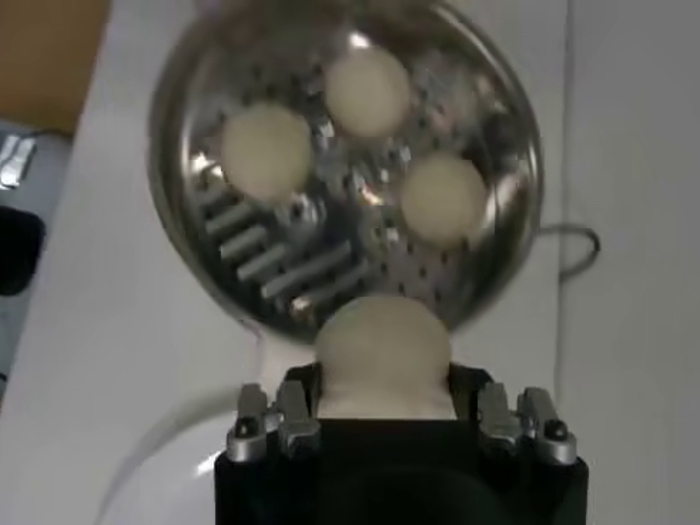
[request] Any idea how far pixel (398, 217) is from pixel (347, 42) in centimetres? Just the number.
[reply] 15.8
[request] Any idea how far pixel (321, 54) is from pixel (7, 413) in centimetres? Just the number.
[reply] 45.3
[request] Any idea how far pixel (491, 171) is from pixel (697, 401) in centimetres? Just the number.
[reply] 45.8
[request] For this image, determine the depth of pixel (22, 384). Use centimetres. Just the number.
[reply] 46.7
